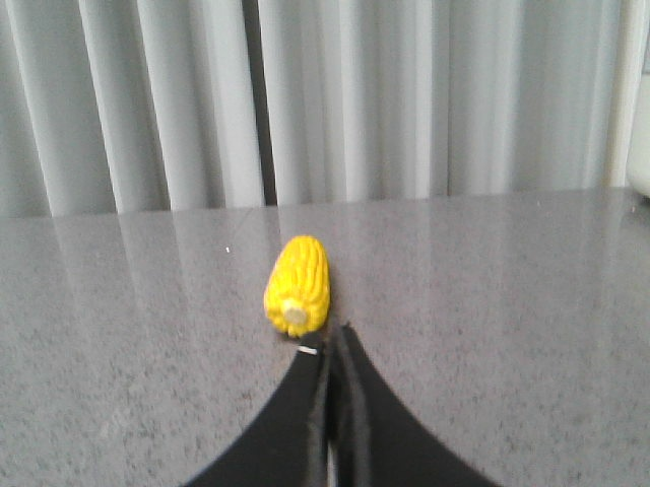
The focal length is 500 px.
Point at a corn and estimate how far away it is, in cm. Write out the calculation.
Pixel: (297, 294)
Edges: (267, 286), (328, 286)
Size in pixels = 328 - 267 = 61 px
Real size ≈ 4.9 cm
Distance from the camera = focal length × real size / size in pixels = 500 × 4.9 / 61 = 40.2 cm
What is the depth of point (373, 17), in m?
0.705
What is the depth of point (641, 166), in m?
0.648
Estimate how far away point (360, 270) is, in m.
0.514
